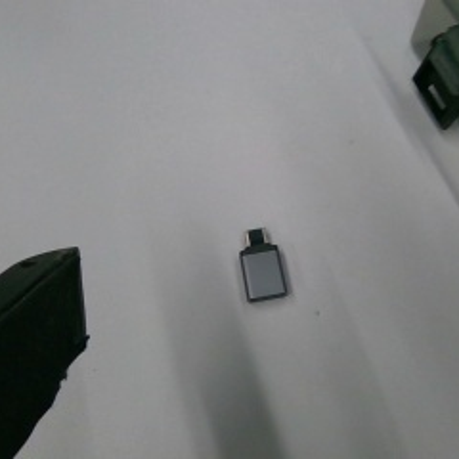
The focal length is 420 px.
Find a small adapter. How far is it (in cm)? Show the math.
Position in the image: (262, 272)
Edge pixels: (254, 231), (268, 298)
Span in the image = √((268 − 254)² + (298 − 231)²) = 68 px
Real span ≈ 2.6 cm
Depth = focal length × real span / span in the image = 420 × 2.6 / 68 = 16.1 cm
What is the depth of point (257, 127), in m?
0.18
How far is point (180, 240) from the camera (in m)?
0.16
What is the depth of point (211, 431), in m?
0.14
